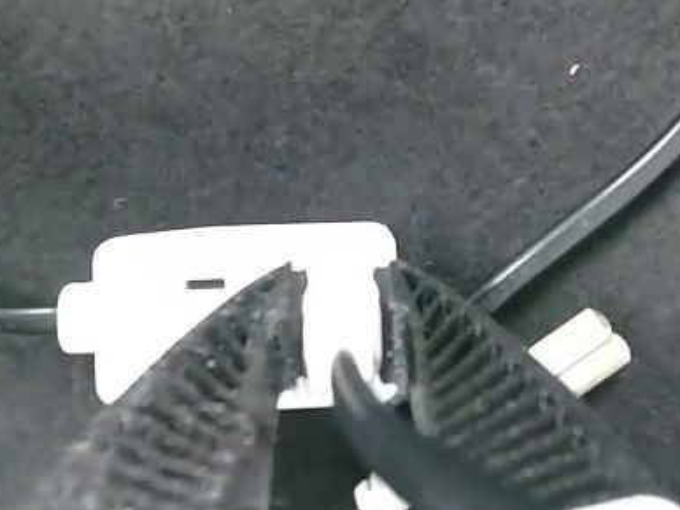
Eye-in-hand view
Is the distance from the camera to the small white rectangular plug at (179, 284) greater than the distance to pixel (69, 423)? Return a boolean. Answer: false
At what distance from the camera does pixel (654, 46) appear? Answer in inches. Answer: 5.3
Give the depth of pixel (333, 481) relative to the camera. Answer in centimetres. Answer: 14.6
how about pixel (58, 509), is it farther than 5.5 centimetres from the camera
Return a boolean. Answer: true
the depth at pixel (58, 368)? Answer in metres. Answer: 0.150
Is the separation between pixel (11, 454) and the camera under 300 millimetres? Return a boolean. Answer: true
